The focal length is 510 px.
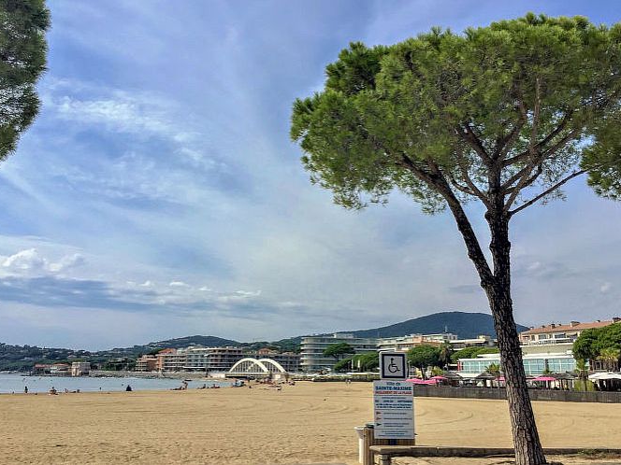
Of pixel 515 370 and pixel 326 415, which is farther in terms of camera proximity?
pixel 326 415

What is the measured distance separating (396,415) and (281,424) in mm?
12039

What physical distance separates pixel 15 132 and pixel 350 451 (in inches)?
372

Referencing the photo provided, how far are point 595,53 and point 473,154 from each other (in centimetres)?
254

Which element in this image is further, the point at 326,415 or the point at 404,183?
the point at 326,415

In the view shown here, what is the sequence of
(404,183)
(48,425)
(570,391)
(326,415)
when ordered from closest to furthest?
(404,183), (48,425), (326,415), (570,391)

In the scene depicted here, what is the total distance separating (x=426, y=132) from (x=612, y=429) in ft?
45.1

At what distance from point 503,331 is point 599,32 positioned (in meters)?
4.66

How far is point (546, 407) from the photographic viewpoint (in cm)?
2555

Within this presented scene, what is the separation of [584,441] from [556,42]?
1070cm

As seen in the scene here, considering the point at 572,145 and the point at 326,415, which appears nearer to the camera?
the point at 572,145

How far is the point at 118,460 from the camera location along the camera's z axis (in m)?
10.9

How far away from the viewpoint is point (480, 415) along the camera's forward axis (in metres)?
22.3

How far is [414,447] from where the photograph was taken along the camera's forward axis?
344 inches

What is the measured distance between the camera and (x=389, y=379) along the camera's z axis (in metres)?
9.21

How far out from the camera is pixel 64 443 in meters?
13.6

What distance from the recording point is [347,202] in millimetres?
10007

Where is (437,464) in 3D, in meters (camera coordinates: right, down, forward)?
(2.01, 3.69, 8.19)

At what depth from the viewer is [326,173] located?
951 centimetres

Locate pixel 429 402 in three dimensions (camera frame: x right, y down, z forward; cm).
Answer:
(711, 1018, 3071)

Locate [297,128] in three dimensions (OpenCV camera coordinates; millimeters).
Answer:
(-233, -1917, 9419)

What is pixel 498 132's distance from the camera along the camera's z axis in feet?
26.8

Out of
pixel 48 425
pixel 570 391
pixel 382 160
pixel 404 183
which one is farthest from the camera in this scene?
pixel 570 391
